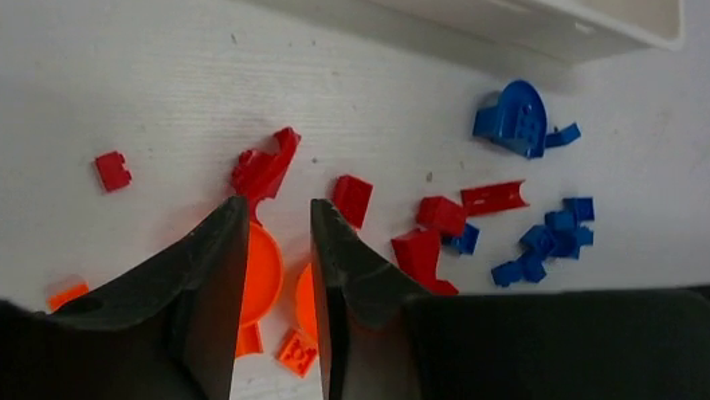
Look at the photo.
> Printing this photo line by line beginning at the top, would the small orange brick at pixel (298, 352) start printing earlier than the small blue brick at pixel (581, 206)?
no
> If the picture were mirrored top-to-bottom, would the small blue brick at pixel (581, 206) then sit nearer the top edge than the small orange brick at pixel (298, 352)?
no
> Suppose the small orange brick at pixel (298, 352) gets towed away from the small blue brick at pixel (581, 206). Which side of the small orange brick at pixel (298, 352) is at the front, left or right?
left
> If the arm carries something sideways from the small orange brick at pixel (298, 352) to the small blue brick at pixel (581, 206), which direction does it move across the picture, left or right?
right
